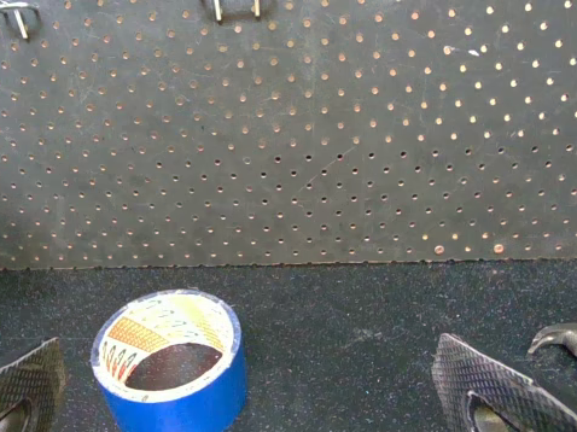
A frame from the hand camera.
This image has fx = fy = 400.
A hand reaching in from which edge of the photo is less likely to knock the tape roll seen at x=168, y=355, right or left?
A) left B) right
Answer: B) right
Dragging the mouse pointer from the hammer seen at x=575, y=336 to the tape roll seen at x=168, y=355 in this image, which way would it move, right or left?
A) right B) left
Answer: B) left
